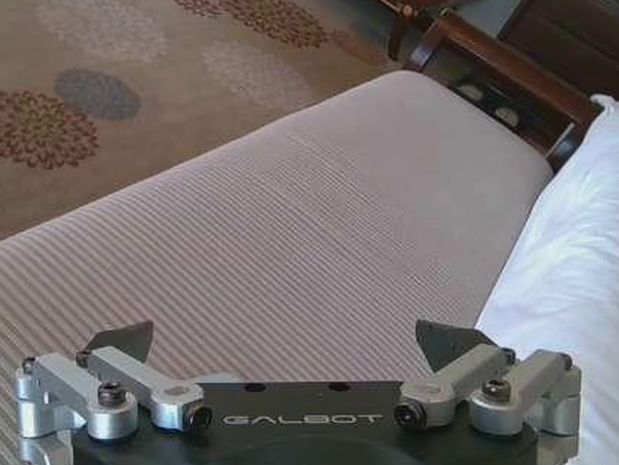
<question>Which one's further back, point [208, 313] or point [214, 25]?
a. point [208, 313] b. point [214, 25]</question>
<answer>b. point [214, 25]</answer>
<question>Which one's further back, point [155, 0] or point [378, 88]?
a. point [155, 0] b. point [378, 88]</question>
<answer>a. point [155, 0]</answer>
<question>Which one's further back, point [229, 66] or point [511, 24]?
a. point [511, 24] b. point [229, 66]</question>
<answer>a. point [511, 24]</answer>
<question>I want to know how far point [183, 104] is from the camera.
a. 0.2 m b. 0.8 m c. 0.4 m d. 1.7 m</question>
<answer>d. 1.7 m</answer>
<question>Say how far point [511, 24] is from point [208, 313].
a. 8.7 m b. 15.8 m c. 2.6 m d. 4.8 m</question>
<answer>c. 2.6 m</answer>
